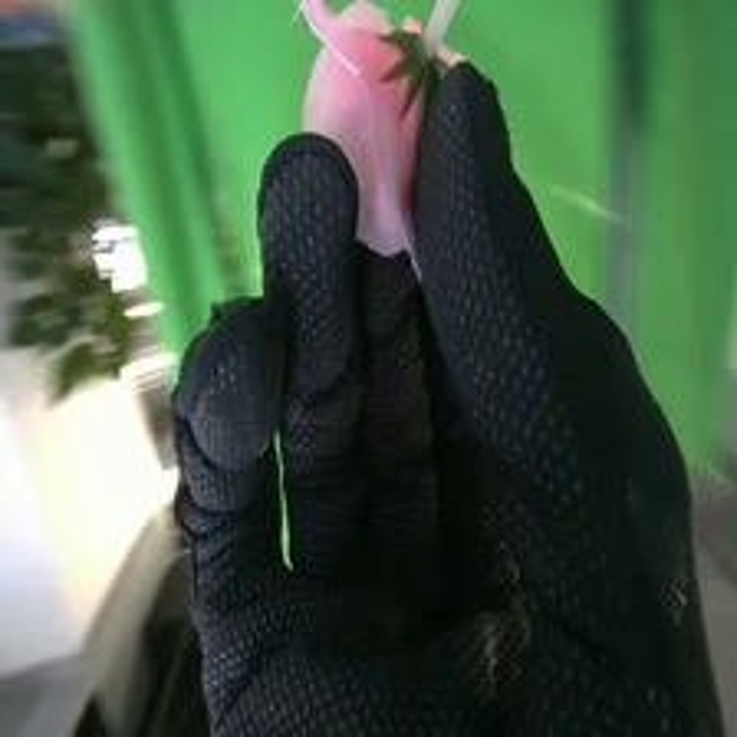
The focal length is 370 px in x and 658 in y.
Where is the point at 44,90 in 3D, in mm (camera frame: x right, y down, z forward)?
(-2011, -952, 2266)

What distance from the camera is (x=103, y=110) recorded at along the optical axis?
3.478 ft

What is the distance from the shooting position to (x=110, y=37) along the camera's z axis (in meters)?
1.030

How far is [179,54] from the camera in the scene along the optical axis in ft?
3.483

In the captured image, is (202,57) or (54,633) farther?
(54,633)

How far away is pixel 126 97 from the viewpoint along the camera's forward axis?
1.059 metres

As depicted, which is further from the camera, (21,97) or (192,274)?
(21,97)

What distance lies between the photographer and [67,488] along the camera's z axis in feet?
8.289

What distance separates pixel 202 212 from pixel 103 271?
1.929m

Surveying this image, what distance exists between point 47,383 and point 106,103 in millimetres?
2056

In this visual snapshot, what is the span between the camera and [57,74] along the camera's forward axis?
2271 millimetres

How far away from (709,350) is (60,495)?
11.539 ft

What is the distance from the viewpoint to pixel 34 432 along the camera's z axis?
93.26 inches

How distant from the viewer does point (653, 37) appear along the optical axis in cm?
106.1

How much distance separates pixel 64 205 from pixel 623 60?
3.040 metres

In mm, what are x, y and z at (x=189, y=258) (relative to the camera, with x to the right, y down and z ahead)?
(-573, -190, 1160)
